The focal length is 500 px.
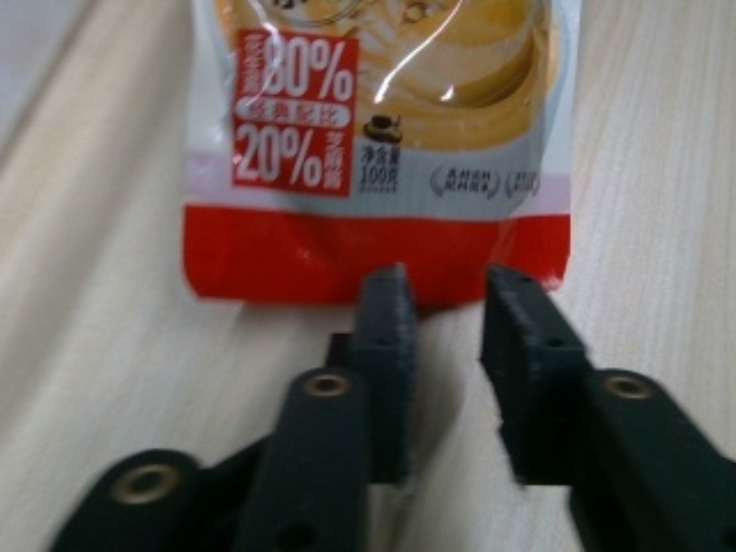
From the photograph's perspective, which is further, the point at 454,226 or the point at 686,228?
the point at 686,228

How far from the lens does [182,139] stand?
133 millimetres

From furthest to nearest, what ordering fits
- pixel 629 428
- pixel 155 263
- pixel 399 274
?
1. pixel 155 263
2. pixel 399 274
3. pixel 629 428

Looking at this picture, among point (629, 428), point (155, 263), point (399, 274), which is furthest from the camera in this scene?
point (155, 263)

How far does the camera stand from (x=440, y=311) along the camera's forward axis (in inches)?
4.89

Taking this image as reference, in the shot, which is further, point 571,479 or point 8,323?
point 8,323

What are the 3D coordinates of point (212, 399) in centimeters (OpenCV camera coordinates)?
(-3.5, 2.8, 11.5)

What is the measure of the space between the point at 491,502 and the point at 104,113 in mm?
136

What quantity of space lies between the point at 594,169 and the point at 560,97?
0.037 m

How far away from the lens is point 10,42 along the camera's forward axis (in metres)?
0.128

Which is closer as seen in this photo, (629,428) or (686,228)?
(629,428)

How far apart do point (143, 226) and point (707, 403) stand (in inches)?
5.85

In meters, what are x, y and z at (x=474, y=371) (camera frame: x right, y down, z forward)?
(0.026, 0.023, 0.120)

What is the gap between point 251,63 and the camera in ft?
0.314

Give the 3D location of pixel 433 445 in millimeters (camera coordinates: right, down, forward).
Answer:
(15, 39, 115)

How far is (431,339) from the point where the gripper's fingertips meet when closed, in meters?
0.013

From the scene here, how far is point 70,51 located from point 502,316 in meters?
0.134

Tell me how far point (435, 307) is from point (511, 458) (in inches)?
2.00

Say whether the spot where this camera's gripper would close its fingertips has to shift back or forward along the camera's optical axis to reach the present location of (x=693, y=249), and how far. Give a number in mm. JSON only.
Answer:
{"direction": "forward", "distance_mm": 22}

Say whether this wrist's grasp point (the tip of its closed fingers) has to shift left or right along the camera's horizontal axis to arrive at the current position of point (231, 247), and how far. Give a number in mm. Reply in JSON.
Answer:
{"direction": "left", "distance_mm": 46}

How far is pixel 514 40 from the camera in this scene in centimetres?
10.6

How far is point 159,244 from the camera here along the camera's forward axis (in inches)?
4.90

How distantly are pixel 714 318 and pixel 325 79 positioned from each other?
0.118 metres

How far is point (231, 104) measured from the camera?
93 mm

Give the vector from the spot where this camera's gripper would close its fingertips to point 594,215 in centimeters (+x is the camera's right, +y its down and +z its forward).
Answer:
(4.6, -2.5, 2.3)

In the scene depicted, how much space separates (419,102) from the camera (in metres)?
0.104

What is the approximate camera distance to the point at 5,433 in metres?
0.110
